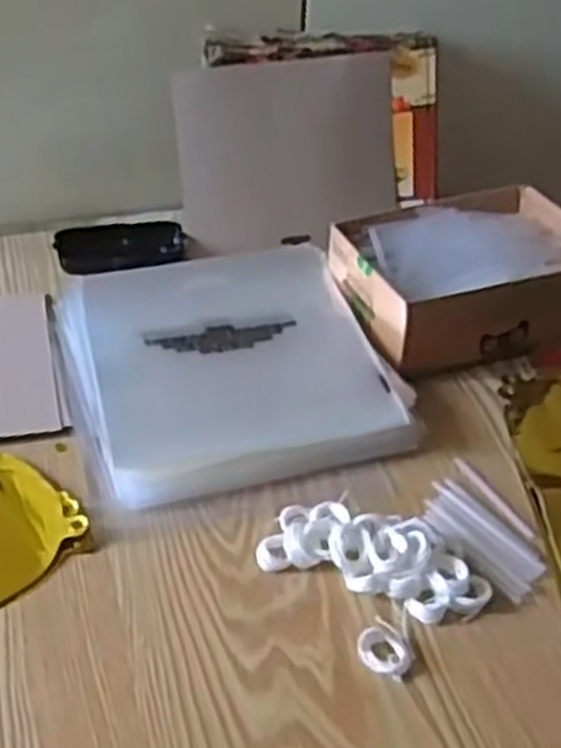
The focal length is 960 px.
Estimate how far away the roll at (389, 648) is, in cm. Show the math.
Edges: (361, 631), (409, 670)
Physical size ≈ 3.4 cm
Apparent size = √((409 − 361)² + (670 − 631)²) = 62 px
Distance = focal length × physical size / apparent size = 960 × 3.4 / 62 = 52.6 cm
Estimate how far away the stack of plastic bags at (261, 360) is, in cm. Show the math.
Edges: (100, 461), (413, 392)
Physical size ≈ 23.8 cm
Apparent size = √((413 − 100)² + (461 − 392)²) = 321 px
Distance = focal length × physical size / apparent size = 960 × 23.8 / 321 = 71.2 cm
